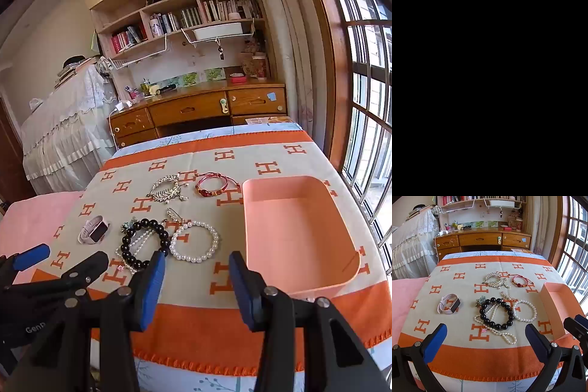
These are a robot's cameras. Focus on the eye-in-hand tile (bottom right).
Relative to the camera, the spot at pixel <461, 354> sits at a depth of 164 mm.
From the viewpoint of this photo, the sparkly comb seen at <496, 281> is 327 mm away.
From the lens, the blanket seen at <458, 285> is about 317 mm away.
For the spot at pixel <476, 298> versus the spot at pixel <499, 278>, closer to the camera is the spot at pixel <476, 298>.
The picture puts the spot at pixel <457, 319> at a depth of 225 mm.
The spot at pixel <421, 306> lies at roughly 249 mm from the camera.
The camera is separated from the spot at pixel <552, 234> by 623 mm.
